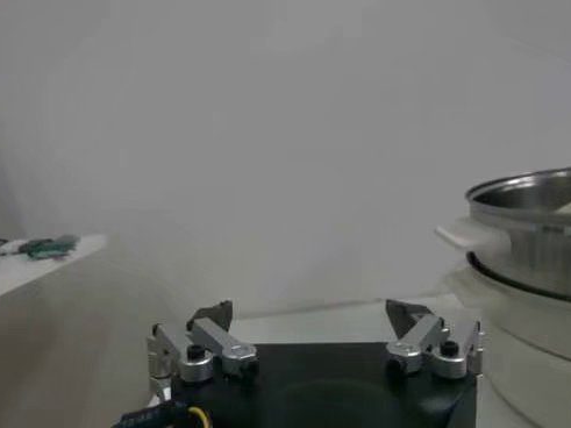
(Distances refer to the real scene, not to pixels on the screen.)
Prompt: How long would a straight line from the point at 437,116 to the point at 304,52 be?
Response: The 3D distance between the point at 437,116 and the point at 304,52 comes to 9.8 inches.

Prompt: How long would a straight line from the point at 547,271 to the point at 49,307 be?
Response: The 3D distance between the point at 547,271 and the point at 49,307 comes to 32.6 inches.

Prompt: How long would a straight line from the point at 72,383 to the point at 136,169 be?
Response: The 3D distance between the point at 72,383 and the point at 136,169 comes to 18.5 inches.

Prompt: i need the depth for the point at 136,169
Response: Looking through the camera, the point at 136,169 is about 27.3 inches away.

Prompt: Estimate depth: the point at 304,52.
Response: The distance between the camera and the point at 304,52 comes out to 25.2 inches.

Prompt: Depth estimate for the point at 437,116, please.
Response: Along the camera's viewing axis, the point at 437,116 is 25.3 inches out.

